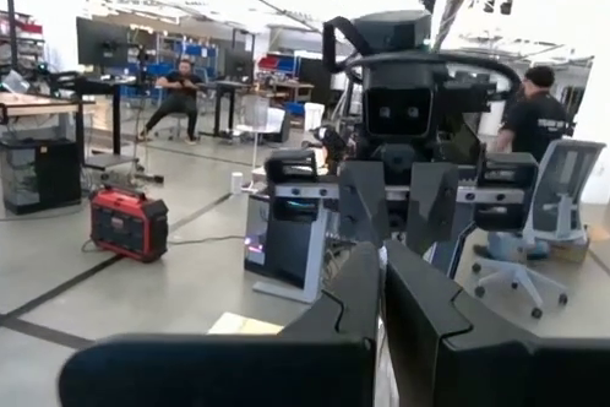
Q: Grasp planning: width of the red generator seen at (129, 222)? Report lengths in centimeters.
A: 53.7
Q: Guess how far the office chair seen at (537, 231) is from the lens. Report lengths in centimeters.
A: 262.8
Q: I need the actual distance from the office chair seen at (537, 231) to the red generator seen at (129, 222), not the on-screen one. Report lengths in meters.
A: 2.656
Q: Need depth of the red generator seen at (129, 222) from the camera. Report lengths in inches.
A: 98.9
